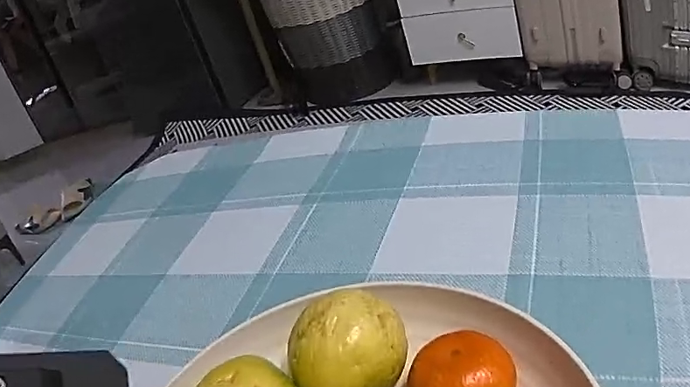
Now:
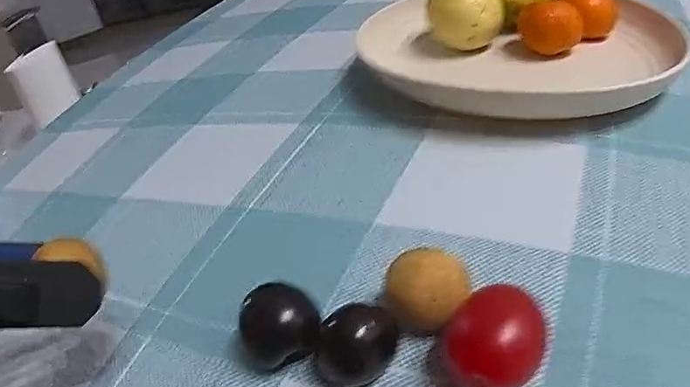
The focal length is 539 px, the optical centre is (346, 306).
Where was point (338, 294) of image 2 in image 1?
out of view
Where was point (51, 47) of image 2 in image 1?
out of view
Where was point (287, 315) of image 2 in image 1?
out of view
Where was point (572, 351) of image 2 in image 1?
out of view
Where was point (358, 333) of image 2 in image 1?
out of view
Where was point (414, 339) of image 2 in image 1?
out of view
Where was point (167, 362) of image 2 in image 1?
out of view
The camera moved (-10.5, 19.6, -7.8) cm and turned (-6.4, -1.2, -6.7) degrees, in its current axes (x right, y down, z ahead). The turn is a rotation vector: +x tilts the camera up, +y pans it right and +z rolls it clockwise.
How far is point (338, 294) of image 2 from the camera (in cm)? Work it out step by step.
Match in image 1: out of view, so can't triangulate
Depth ≈ 18.7 cm
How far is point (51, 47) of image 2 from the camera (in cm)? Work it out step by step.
Match in image 1: out of view, so can't triangulate
Depth ≈ 52.0 cm
